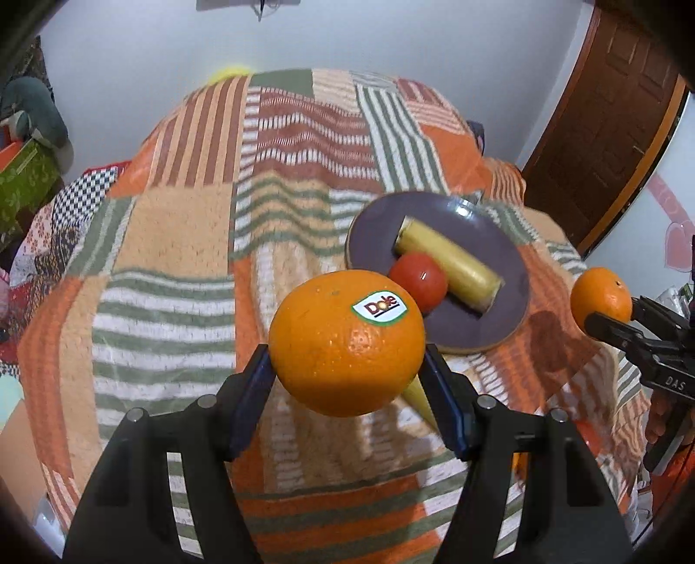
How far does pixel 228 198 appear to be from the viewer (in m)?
0.258

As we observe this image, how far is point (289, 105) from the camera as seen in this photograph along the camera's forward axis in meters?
0.307

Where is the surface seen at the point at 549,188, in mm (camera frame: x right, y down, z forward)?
(1561, -714, 1544)

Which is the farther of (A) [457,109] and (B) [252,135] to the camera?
(A) [457,109]

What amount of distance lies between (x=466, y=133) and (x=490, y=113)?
135.8cm

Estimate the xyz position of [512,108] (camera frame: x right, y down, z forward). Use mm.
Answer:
(1136, -1186, 1297)

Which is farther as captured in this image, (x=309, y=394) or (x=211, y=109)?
(x=211, y=109)

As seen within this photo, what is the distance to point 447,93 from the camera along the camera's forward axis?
1.141 m

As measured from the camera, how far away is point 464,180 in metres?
0.360

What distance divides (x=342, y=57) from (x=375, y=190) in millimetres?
1023

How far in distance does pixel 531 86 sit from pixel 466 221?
6.249 ft

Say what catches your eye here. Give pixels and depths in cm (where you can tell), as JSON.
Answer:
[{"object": "striped patchwork quilt", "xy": [174, 243], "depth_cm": 21.1}, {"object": "wooden door", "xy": [608, 126]}, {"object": "large orange", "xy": [346, 343], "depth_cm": 8.4}, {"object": "plate", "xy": [508, 277], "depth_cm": 24.5}]

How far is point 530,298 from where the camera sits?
222 mm

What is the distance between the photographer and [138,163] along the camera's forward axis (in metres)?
0.240

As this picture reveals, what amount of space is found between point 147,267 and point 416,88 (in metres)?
0.627

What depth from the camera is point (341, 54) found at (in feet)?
2.801

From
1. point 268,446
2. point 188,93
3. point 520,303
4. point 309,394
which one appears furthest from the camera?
point 188,93

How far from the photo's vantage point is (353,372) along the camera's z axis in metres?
0.083
